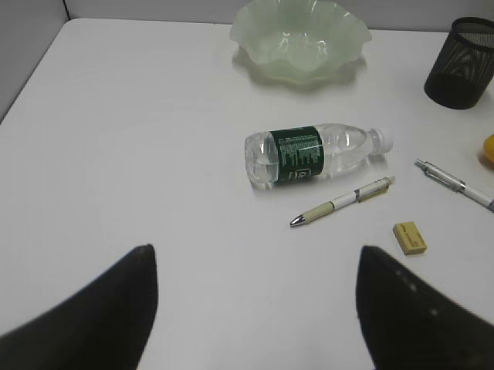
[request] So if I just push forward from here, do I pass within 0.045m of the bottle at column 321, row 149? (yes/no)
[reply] no
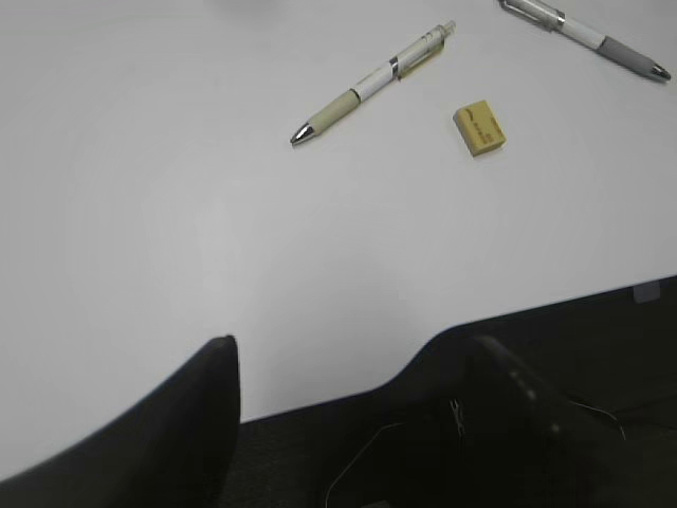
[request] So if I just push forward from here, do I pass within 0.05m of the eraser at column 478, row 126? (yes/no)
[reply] no
